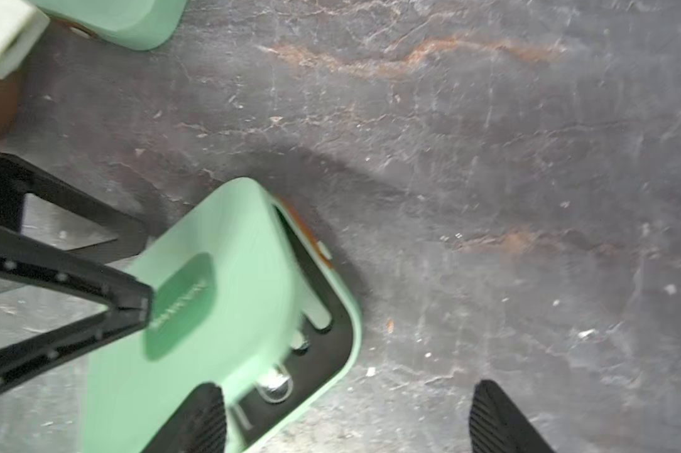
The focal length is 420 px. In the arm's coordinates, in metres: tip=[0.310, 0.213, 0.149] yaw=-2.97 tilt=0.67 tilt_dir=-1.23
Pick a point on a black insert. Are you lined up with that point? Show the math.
Black insert: at (333, 334)
Going straight down, the gripper lands at: (385, 330)
Offset right in the image ≈ -0.028 m
Offset up in the image ≈ -0.002 m
Image right, in the arm's axes = (cos(yaw), sin(yaw)) = (cos(-2.97), sin(-2.97)) = (-0.985, -0.171)
Image up, in the arm's axes = (-sin(yaw), cos(yaw)) = (0.171, -0.985)
Move = offset right * image right + offset up * image up = -0.028 * (-0.985, -0.171) + (-0.002) * (0.171, -0.985) = (0.027, 0.007) m
Target = tip + move = (0.310, 0.213) + (0.027, 0.007) = (0.337, 0.220) m
Distance to move = sqrt(0.027^2 + 0.007^2) = 0.028 m
Lined up (within 0.02 m)? 0.028 >= 0.02, so no
